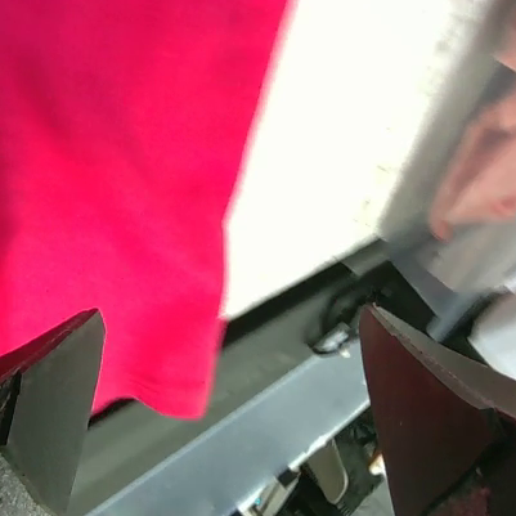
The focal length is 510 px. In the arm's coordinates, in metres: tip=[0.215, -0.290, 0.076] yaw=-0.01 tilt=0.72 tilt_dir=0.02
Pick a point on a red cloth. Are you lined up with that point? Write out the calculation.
Red cloth: at (36, 106)
Where the gripper would land, going straight down: (104, 196)
Error right in the image ≈ -0.012 m
Error up in the image ≈ 0.044 m
Image right, in the arm's axes = (cos(yaw), sin(yaw)) = (cos(-0.01), sin(-0.01)) = (1.000, -0.010)
Image up, in the arm's axes = (-sin(yaw), cos(yaw)) = (0.010, 1.000)
Move = error right × image right + error up × image up = -0.012 × (1.000, -0.010) + 0.044 × (0.010, 1.000) = (-0.012, 0.044) m
New position = tip + move = (0.215, -0.290) + (-0.012, 0.044) = (0.203, -0.246) m
Length of the move = √((-0.012)² + 0.044²) = 0.046 m
Lined up (within 0.02 m)? 0.046 ≥ 0.02, so no
